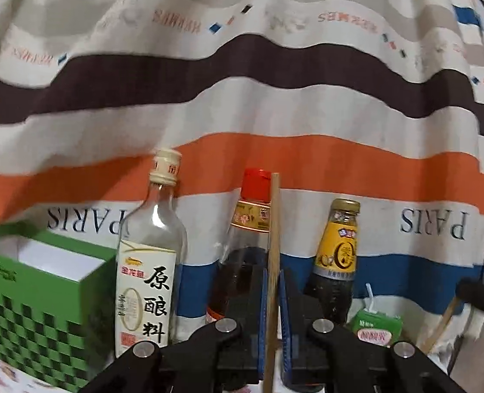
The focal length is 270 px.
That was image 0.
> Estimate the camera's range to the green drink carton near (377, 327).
Roughly 275 millimetres.
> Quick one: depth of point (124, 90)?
Roughly 267 millimetres.
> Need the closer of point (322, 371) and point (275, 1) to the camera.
Point (322, 371).
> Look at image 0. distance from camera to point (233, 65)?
Roughly 283 millimetres.
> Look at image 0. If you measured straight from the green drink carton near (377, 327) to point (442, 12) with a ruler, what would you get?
Roughly 507 millimetres.
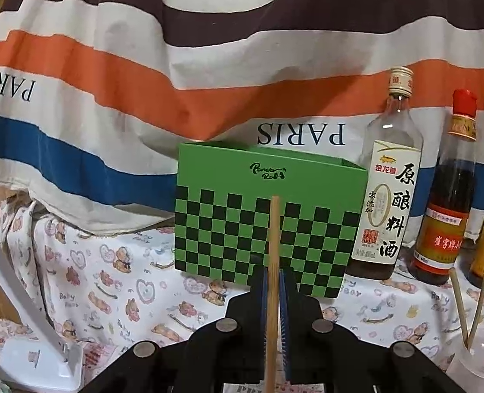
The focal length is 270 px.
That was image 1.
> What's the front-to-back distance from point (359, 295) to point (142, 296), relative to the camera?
Roughly 54 millimetres.
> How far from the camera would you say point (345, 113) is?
Roughly 340 millimetres.
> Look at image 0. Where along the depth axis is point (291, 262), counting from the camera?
Roughly 296 millimetres.
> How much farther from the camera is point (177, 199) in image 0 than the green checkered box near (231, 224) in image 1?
45 millimetres.
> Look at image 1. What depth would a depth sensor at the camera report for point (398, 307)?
Roughly 250 millimetres.
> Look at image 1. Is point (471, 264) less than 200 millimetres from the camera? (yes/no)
No.
